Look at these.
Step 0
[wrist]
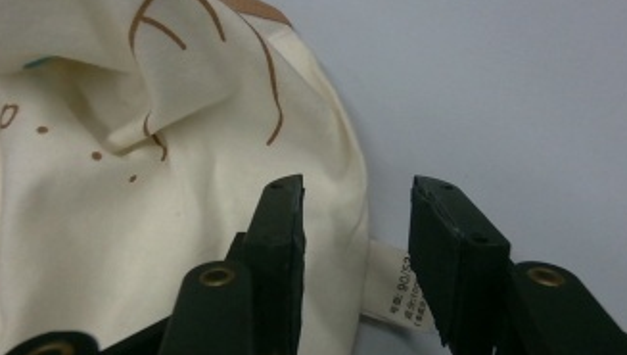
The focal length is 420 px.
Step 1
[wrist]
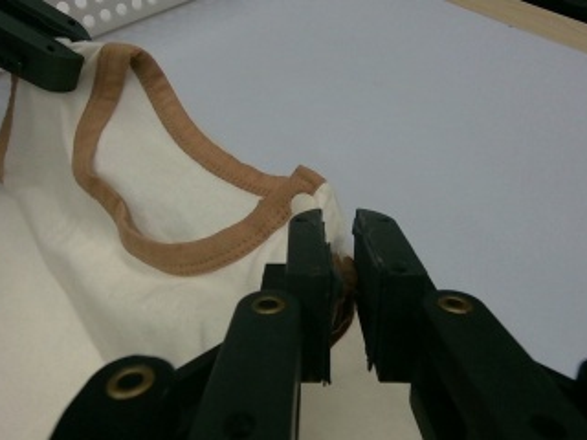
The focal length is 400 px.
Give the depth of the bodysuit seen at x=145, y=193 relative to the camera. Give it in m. 0.164 m.
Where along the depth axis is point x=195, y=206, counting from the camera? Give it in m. 0.157 m.
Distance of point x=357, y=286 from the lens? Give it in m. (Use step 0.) 0.097 m.
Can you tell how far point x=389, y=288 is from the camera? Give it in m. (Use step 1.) 0.075 m.
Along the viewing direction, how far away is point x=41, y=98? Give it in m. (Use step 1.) 0.180 m.
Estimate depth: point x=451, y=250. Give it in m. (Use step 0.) 0.075 m.
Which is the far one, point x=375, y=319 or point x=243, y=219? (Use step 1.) Point x=243, y=219.
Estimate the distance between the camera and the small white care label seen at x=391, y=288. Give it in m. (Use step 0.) 0.099 m.
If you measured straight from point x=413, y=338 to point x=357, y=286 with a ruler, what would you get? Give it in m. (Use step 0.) 0.031 m.
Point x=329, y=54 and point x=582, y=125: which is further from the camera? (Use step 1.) Point x=329, y=54.
